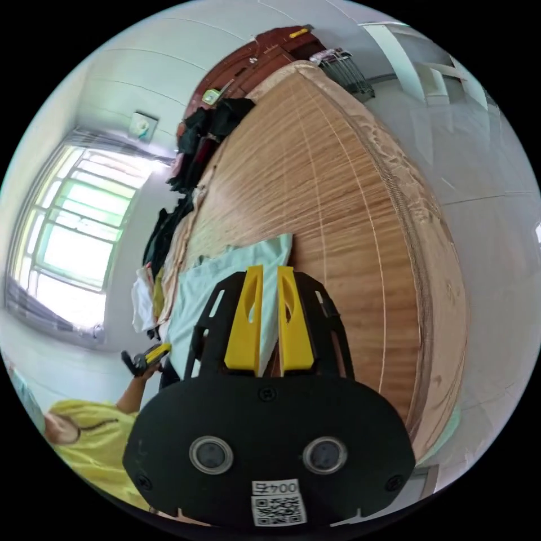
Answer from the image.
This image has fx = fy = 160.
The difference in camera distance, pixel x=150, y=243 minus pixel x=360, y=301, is 0.865 meters.
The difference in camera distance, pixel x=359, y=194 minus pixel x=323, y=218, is -0.035 meters.
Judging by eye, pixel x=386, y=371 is 0.111 meters from the camera.
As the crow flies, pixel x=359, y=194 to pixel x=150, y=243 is 1.373 meters.
